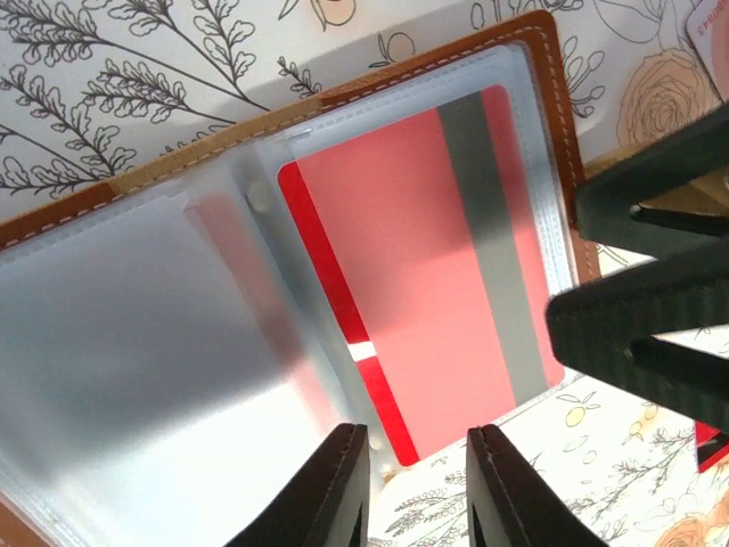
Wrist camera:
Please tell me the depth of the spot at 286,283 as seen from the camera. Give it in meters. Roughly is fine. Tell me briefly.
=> 0.11 m, roughly.
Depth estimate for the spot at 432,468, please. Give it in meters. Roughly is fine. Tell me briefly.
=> The camera is 0.15 m from the spot at 432,468.
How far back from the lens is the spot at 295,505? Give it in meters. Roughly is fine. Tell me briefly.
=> The depth is 0.06 m.
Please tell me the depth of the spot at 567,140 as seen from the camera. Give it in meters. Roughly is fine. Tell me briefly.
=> The camera is 0.12 m from the spot at 567,140.
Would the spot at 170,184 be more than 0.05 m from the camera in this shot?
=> Yep.
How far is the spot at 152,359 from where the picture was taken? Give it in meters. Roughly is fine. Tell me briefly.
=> Roughly 0.11 m from the viewpoint.
